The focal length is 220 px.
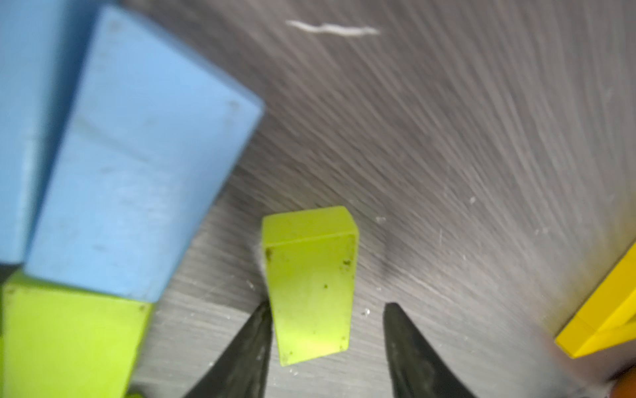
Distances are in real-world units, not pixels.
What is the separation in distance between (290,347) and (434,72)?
0.10m

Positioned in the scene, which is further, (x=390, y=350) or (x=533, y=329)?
(x=533, y=329)

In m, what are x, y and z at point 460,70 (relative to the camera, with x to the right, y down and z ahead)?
(0.043, -0.035, 0.069)

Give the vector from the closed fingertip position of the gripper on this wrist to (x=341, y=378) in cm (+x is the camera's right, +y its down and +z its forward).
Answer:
(1.1, 5.7, 4.1)

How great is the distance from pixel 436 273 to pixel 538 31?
9.7cm

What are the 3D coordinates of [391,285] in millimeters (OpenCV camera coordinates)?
(33, 42, 108)

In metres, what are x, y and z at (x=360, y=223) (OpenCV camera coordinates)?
(0.014, 0.011, 0.086)

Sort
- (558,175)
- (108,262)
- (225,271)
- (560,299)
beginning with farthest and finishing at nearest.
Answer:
(560,299) > (558,175) > (225,271) > (108,262)

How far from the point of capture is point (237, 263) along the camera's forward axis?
80 mm

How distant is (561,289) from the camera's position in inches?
6.13

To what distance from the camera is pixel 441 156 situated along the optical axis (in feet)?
0.27

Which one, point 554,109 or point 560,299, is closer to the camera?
point 554,109

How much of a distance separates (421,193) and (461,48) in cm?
4.6

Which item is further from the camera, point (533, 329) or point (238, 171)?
point (533, 329)

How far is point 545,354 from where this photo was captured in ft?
0.68

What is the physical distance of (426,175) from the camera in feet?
0.28

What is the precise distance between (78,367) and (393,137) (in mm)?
116

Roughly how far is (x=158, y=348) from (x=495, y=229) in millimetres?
157

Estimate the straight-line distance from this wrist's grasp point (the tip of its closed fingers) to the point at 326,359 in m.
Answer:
0.05

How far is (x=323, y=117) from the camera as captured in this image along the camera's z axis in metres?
0.07

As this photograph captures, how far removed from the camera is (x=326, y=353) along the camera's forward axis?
9.1cm

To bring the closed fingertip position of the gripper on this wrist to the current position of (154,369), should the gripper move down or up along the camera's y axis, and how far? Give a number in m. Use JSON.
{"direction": "down", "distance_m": 0.020}

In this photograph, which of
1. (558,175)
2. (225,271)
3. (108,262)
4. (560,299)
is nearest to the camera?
(108,262)

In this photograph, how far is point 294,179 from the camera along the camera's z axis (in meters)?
0.07

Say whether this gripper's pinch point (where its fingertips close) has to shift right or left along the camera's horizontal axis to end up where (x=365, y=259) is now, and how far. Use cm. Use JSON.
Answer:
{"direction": "right", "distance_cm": 1.8}

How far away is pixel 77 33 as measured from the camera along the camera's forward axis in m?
0.04

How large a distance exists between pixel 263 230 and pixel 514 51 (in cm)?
9.5
